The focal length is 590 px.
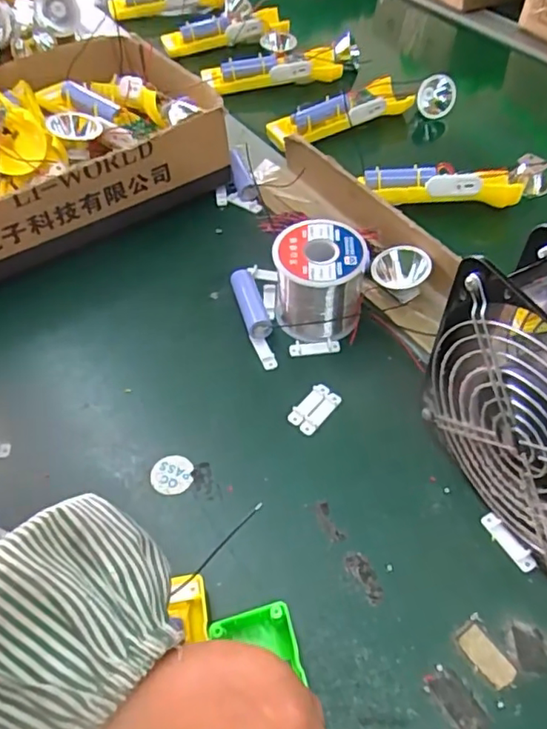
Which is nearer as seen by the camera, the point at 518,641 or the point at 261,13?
the point at 518,641

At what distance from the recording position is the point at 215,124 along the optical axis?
1.639 feet

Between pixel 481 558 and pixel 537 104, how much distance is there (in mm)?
698

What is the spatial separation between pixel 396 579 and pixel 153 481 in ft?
0.524

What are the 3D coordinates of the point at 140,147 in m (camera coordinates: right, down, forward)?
(-0.106, -0.174, 0.468)

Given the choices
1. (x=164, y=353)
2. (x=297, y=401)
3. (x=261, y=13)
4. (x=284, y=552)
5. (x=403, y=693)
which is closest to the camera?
(x=403, y=693)

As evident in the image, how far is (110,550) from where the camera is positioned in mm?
246

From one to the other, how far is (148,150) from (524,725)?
0.455m

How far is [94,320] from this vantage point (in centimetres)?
47.0

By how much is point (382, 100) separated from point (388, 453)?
1.341 ft

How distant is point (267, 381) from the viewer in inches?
16.69

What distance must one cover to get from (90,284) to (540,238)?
34.9 cm

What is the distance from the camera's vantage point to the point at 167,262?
0.501 m

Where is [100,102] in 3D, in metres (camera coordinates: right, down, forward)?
(-0.159, -0.241, 0.538)

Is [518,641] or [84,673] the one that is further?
[518,641]

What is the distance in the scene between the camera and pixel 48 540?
239mm

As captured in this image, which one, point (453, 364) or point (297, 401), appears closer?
point (453, 364)

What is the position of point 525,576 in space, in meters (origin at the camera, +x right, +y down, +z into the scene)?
(0.143, 0.119, 0.333)

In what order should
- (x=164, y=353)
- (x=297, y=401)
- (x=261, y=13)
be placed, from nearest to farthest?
(x=297, y=401) → (x=164, y=353) → (x=261, y=13)

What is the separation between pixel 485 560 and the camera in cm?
34.1

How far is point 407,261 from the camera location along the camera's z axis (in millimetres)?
453

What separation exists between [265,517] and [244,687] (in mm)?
136

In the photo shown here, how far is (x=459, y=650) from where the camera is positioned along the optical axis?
31.1 centimetres
